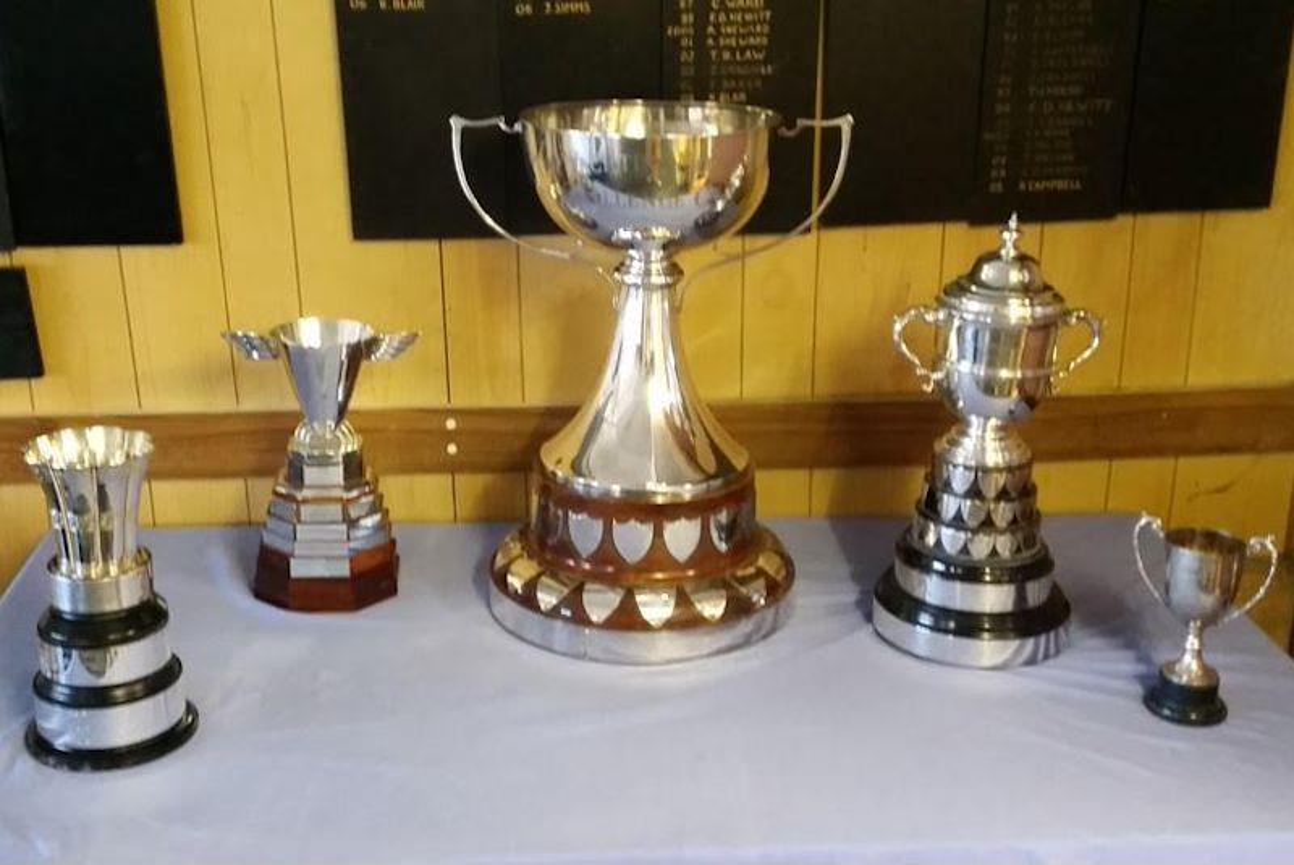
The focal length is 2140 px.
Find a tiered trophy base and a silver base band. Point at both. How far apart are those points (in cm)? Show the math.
Tiered trophy base: at (639, 578), depth ≈ 201.8 cm
Silver base band: at (633, 639), depth ≈ 200.0 cm
Difference across the image ≈ 5.6 cm
Depth difference = 201.8 - 200.0 = 1.8 cm
Distance = sqrt(difference across the image^2 + depth difference^2) = sqrt(5.6^2 + 1.8^2) = 5.9 cm
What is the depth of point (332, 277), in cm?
225.6
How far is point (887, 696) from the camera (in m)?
1.956
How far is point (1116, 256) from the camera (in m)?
2.298
